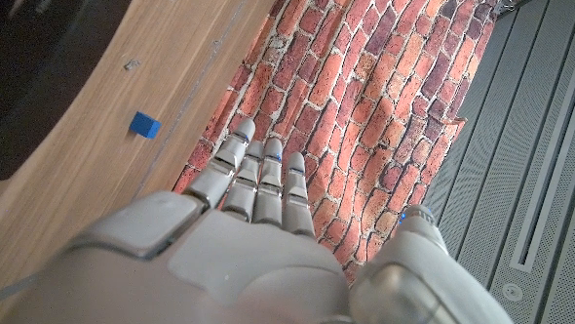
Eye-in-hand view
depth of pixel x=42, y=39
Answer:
11.4 cm
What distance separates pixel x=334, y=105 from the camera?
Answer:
78.3 cm
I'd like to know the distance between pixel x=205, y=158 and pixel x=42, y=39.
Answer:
64.3 cm
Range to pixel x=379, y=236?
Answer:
87.1 cm
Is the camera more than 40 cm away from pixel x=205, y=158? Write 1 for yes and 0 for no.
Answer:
1
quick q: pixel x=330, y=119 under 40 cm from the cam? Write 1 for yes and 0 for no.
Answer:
0
